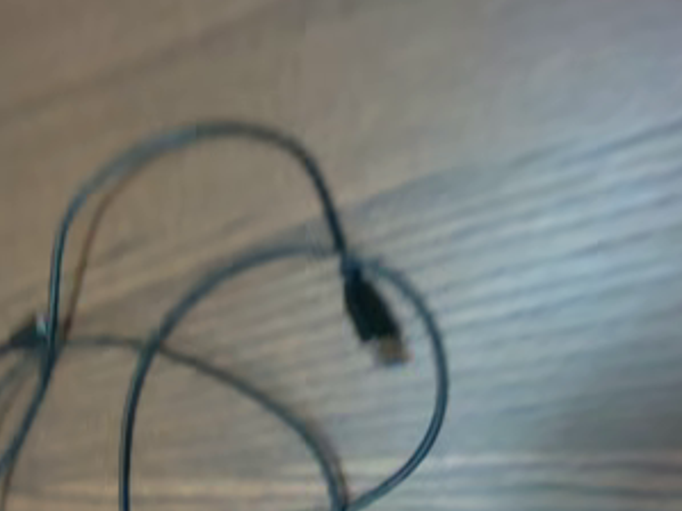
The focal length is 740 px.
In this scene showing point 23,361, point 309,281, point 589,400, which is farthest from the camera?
point 23,361

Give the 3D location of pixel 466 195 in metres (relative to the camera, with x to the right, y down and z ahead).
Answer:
(0.052, -0.025, 0.316)

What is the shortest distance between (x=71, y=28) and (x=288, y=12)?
130 millimetres

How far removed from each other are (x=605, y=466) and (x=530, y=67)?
0.16 metres

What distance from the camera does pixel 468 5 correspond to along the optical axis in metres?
0.33

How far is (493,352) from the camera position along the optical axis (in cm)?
30.5

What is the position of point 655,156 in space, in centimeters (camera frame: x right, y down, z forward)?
(12.0, -3.7, 29.3)

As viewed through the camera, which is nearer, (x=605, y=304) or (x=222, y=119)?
(x=605, y=304)

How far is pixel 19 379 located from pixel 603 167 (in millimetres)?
309

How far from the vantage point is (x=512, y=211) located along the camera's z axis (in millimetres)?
309

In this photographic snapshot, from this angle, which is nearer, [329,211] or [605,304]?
[605,304]

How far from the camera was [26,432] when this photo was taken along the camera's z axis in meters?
0.39

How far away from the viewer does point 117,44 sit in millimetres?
389

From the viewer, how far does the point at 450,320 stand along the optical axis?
1.026ft

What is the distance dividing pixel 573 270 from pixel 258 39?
0.594ft

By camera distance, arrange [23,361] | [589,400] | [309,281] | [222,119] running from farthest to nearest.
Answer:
[23,361] → [222,119] → [309,281] → [589,400]

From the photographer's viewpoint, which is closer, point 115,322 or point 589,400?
point 589,400

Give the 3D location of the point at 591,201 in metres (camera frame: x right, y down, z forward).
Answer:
(0.098, -0.021, 0.299)

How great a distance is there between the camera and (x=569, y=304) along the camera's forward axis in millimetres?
297

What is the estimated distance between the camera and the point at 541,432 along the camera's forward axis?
0.30 m

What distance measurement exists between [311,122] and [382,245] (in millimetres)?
67

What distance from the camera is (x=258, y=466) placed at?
1.102ft

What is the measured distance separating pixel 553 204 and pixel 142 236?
197 mm
